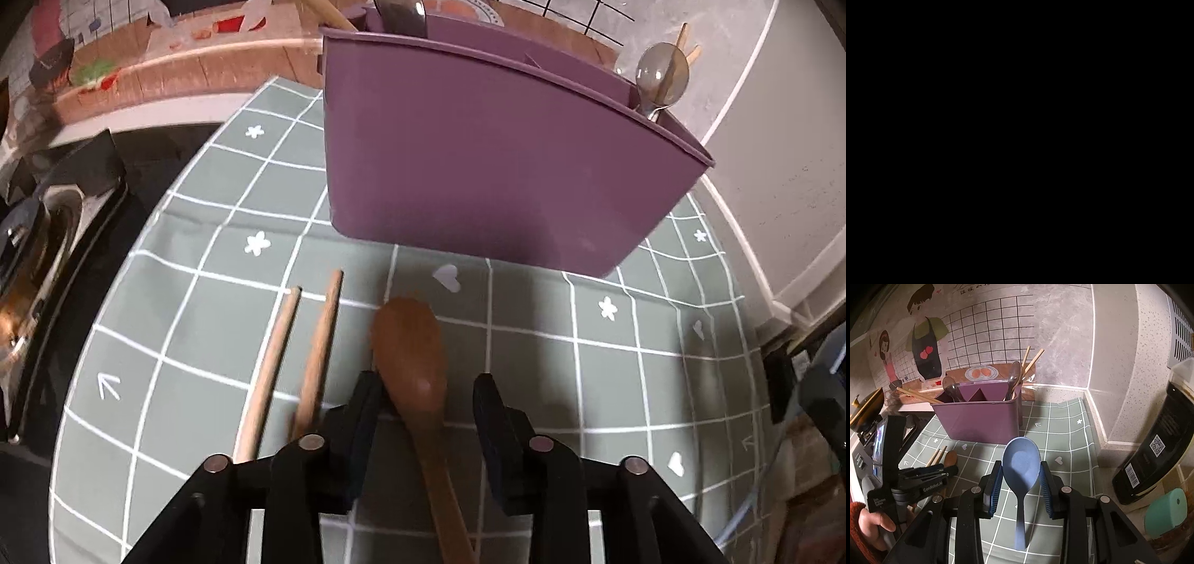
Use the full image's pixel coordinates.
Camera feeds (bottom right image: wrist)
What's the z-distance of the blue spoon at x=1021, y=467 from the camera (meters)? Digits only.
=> 0.114
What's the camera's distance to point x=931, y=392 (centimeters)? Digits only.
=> 43.8
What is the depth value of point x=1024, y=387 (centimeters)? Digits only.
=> 35.7
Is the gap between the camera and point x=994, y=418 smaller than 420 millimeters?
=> Yes.
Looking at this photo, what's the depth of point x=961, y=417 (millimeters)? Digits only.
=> 235
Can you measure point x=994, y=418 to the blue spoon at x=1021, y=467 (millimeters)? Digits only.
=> 133
